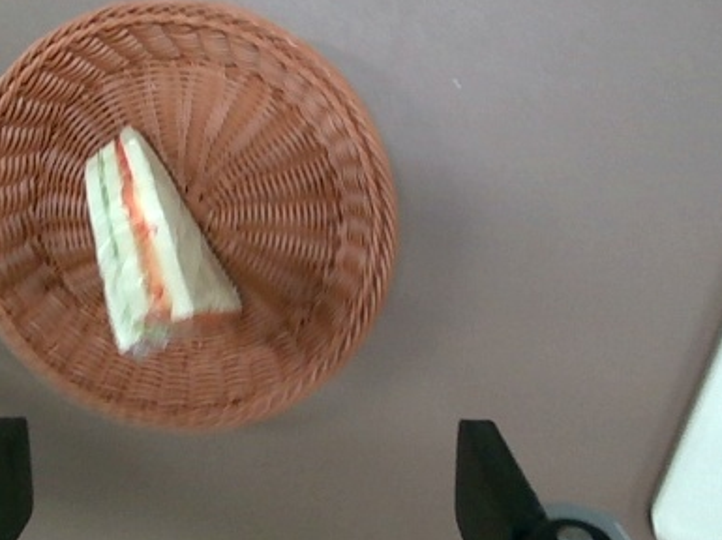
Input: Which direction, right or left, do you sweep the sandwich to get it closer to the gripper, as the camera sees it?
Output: right
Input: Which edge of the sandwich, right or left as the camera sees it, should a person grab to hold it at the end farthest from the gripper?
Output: left
